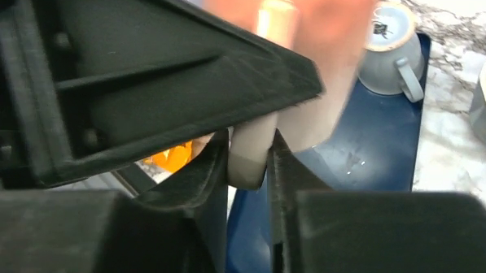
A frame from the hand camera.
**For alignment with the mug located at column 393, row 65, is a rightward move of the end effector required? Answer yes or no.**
yes

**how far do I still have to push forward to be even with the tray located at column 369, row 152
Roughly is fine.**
around 120mm

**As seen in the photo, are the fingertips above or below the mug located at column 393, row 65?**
below

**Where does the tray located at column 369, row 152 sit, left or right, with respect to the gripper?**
right

